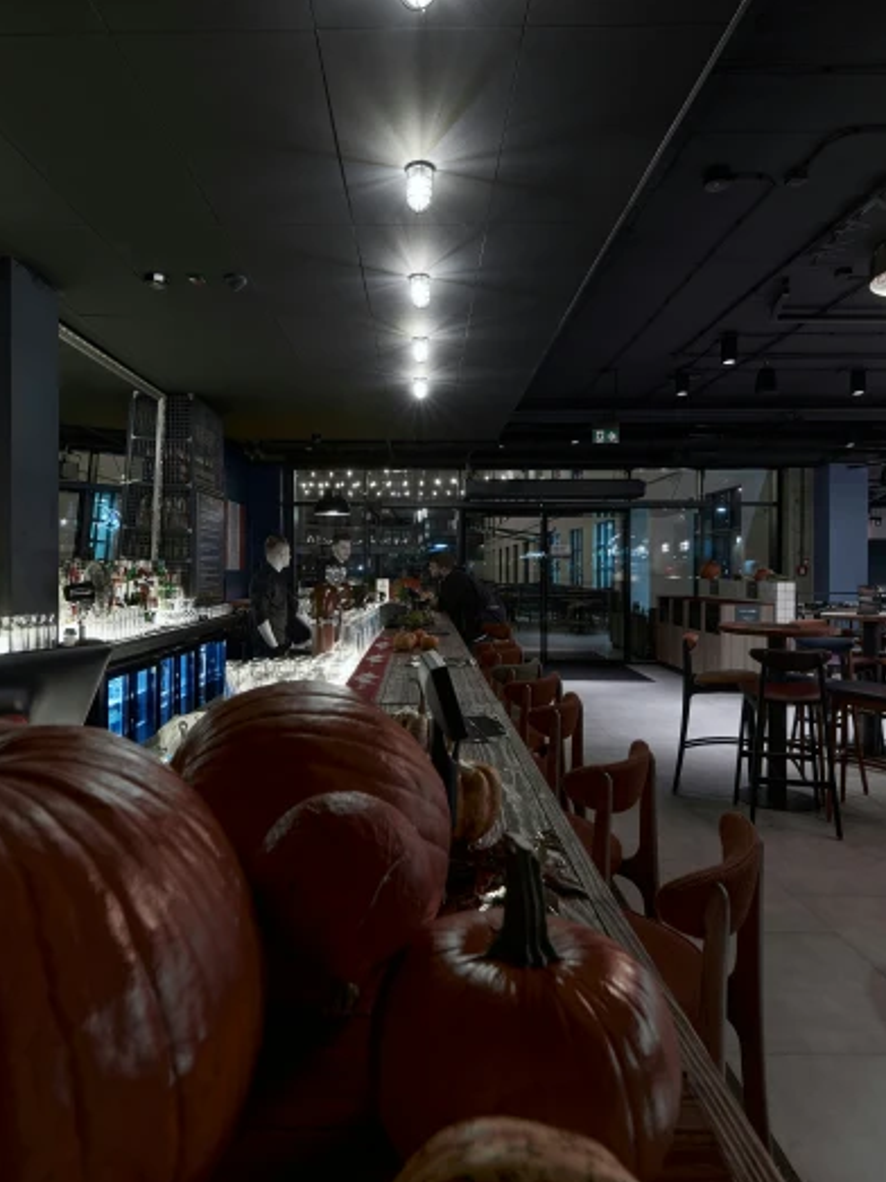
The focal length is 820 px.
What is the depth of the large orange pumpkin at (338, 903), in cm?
44.7
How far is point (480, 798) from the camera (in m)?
1.02
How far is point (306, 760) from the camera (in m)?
0.63
